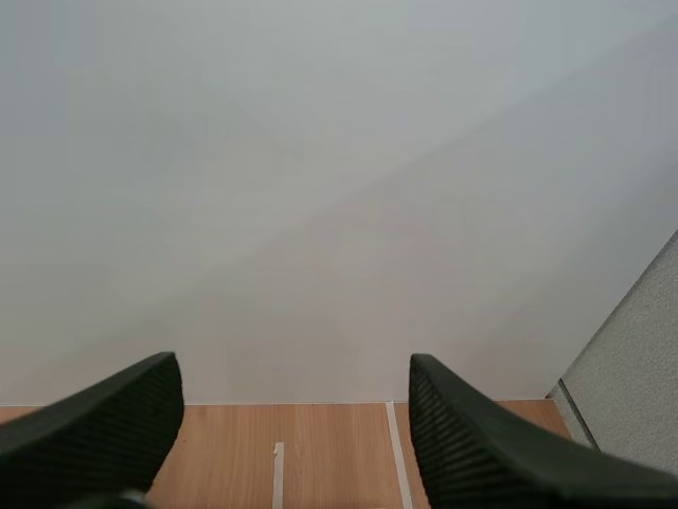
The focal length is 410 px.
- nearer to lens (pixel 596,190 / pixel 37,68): pixel 37,68
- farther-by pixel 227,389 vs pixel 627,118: 228 millimeters
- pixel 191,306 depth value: 457 millimeters
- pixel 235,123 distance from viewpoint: 322 millimeters
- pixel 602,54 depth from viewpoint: 310 millimeters
